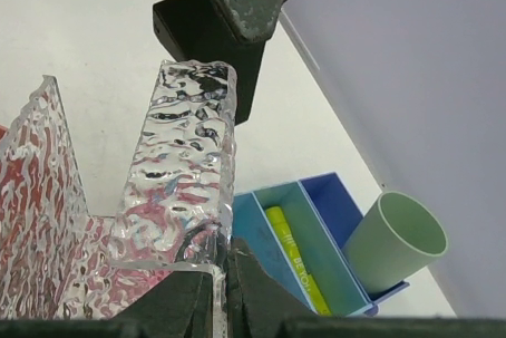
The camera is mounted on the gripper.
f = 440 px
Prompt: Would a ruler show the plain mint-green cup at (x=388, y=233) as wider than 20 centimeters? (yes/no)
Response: No

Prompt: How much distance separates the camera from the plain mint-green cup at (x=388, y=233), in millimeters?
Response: Approx. 440 millimeters

